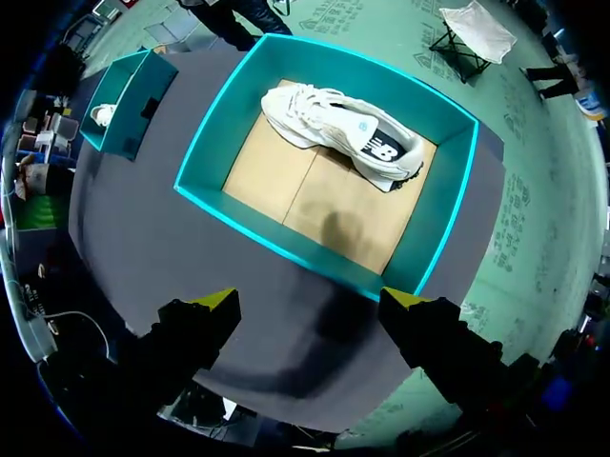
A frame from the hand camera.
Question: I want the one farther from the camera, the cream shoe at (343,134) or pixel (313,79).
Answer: Farther: pixel (313,79)

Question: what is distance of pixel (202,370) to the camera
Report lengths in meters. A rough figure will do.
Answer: 0.42 m.

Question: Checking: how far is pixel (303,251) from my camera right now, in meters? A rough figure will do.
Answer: The camera is 0.26 m from pixel (303,251).

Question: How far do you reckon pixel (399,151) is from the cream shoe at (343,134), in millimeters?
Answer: They're about 119 mm apart.

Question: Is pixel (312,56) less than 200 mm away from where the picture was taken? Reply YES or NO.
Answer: NO

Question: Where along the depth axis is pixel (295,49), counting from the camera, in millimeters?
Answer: The depth is 243 mm.

